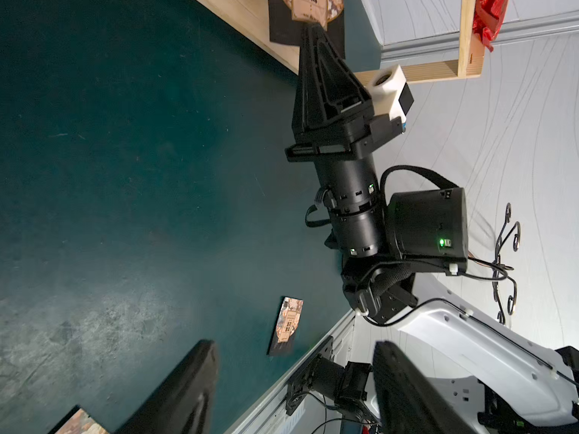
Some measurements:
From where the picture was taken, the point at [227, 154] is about 284 mm away.
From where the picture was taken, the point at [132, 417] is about 64 mm away.
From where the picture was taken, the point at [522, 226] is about 605 mm away.
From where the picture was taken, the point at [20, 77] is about 147 mm away.
